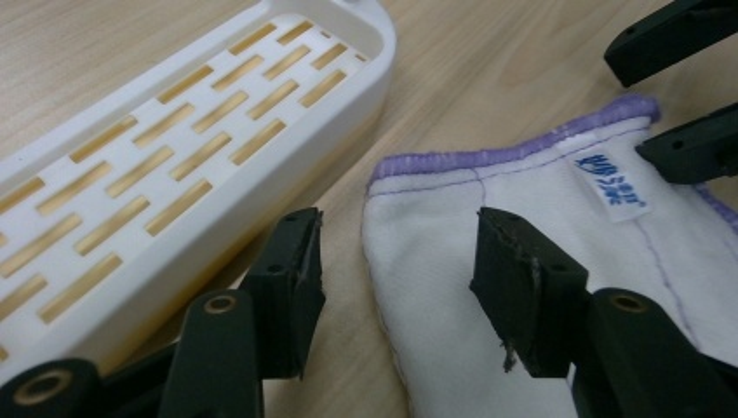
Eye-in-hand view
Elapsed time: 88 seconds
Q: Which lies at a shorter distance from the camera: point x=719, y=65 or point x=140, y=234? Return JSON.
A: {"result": "point x=140, y=234"}
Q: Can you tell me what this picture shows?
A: Black gripper fingers are positioned over a pale wooden surface, near a white cloth with purple edging and a white slotted plastic rack.
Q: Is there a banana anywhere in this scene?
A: No, there is no banana in view.
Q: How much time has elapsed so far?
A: 88 seconds have elapsed.
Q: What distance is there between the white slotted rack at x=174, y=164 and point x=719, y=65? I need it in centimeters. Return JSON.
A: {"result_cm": 24.4}
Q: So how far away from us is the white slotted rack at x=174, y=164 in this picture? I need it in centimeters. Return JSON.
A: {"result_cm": 11.6}
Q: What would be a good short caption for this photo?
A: A robot gripper reaches toward a folded cloth.
